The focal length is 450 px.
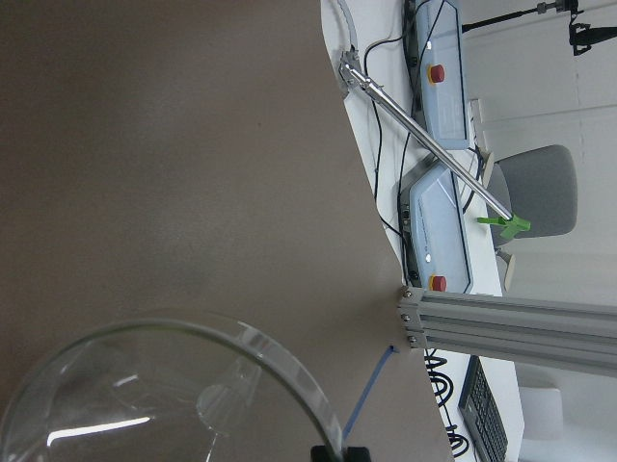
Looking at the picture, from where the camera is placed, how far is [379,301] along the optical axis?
0.442 m

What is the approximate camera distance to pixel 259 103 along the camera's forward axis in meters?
0.307

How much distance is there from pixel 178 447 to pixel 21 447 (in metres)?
0.070

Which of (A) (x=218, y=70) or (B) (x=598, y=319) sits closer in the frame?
(A) (x=218, y=70)

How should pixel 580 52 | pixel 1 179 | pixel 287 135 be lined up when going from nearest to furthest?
pixel 1 179 < pixel 287 135 < pixel 580 52

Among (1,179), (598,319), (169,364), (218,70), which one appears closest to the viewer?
(1,179)

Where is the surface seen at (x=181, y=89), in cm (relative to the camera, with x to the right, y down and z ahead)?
(-7.3, -8.3, 25.6)

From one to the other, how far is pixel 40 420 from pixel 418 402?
42.7cm

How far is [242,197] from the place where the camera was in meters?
0.294

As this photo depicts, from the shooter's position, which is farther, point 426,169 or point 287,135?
point 426,169

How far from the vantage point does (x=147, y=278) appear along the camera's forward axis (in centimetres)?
23.8

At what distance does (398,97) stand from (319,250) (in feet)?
1.466

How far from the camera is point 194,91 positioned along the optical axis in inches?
10.35

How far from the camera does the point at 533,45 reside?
198.0cm

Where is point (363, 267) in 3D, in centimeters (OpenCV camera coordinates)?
(5.2, 3.2, 41.9)

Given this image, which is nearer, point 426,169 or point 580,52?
point 426,169

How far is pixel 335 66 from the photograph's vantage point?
0.565 meters

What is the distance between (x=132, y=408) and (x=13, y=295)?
0.073 m

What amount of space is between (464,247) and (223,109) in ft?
2.310

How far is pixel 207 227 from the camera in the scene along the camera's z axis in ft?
0.888

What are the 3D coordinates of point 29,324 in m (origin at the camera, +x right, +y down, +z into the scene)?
(-0.120, 0.040, 0.192)

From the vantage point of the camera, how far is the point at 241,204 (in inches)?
11.56
